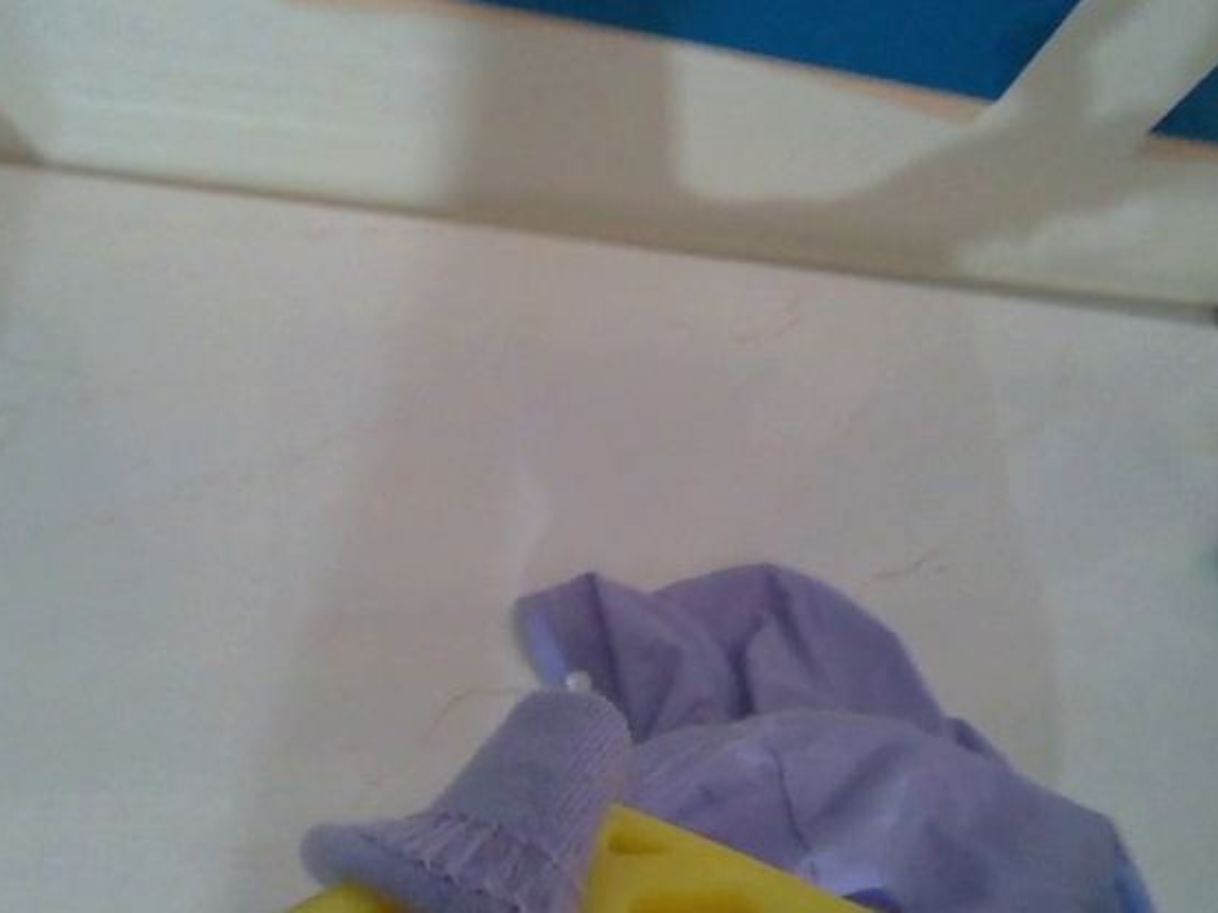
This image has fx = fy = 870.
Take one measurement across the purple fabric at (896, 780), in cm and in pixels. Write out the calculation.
Real size ≈ 25.4 cm
Opposite edges: (530, 597), (1119, 891)
Size in the image = √((1119 − 530)² + (891 − 597)²) = 658 px
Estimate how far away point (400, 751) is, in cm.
36.9
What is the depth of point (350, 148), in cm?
47.5
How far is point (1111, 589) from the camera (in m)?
0.534
